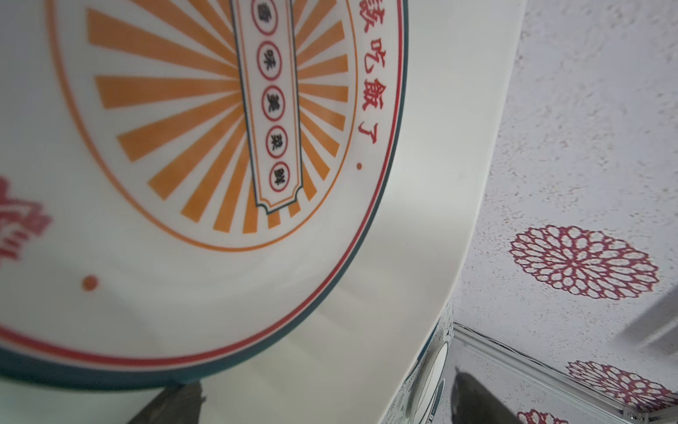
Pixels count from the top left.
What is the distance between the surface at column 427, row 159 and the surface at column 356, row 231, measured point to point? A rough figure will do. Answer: 0.07 metres.
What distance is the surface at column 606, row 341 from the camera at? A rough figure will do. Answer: 0.55 metres.
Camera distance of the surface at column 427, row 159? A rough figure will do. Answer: 0.18 metres.
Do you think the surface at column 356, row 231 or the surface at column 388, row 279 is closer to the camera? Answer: The surface at column 356, row 231.
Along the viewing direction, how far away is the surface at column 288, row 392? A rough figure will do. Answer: 0.12 metres.
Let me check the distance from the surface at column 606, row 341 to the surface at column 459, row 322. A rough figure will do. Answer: 0.36 metres.
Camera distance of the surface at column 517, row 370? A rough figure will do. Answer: 0.79 metres.
